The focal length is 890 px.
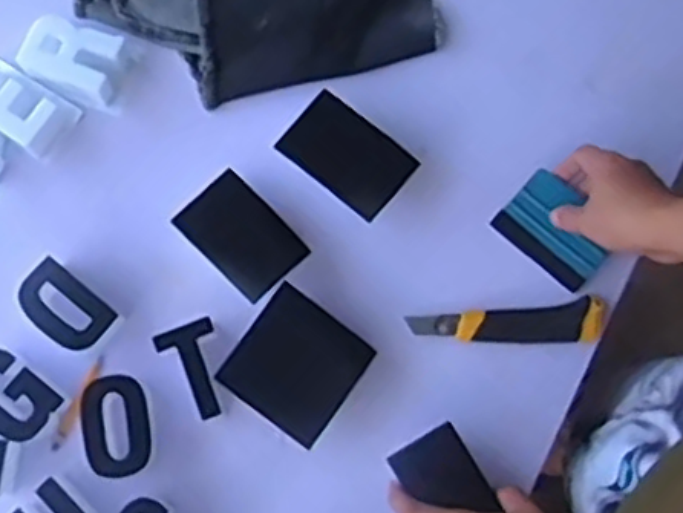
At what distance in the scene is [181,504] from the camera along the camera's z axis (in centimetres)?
75.5

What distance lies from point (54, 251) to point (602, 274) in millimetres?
495

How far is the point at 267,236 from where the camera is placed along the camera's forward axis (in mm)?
771

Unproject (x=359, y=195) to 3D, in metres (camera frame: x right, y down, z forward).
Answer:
(0.015, -0.054, 0.782)

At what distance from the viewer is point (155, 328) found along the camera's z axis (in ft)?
2.558

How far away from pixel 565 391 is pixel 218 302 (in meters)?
0.310

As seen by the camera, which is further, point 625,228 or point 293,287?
point 293,287

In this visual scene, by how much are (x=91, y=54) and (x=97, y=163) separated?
0.099 m

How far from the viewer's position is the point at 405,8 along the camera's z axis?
84.2 cm

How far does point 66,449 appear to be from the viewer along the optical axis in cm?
76.3

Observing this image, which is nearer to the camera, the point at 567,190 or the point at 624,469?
the point at 624,469

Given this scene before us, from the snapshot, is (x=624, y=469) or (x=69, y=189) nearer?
(x=624, y=469)

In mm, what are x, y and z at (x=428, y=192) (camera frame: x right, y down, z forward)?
(79, -59, 821)

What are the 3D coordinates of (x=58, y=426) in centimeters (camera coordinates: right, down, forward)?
(-24.6, 14.8, 76.5)

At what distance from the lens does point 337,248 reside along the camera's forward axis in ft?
2.609

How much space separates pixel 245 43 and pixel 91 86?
14.9 centimetres

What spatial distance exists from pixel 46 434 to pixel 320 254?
285mm

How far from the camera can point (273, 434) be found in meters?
0.756

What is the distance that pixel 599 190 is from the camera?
729 millimetres

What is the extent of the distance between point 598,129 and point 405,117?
17.5 centimetres

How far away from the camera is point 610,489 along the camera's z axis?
0.712 m
